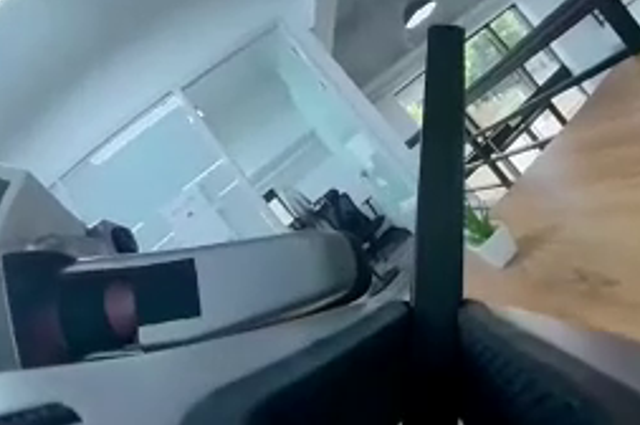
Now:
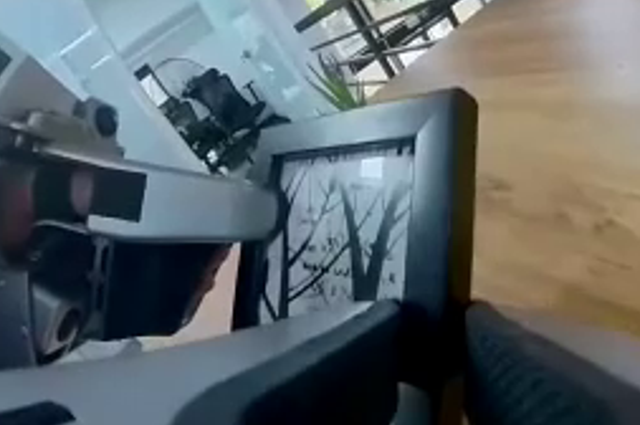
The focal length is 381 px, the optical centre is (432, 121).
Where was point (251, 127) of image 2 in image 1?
[372, 241]
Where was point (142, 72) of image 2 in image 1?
[269, 195]
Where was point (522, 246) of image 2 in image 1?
[625, 326]
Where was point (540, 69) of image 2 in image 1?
[632, 172]
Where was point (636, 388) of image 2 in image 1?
on the gripper
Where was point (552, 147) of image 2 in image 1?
out of view
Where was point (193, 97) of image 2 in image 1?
[317, 216]
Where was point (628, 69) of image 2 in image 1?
out of view
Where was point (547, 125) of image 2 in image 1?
out of view
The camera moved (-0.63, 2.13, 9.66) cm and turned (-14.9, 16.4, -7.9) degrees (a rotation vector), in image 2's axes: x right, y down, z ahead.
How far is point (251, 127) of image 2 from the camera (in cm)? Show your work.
In image 1: (372, 241)
Lens distortion: too large to triangulate
Depth: about 394.2 cm
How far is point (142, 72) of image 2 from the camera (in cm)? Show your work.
In image 1: (269, 195)
Lens distortion: too large to triangulate
Depth: about 329.1 cm
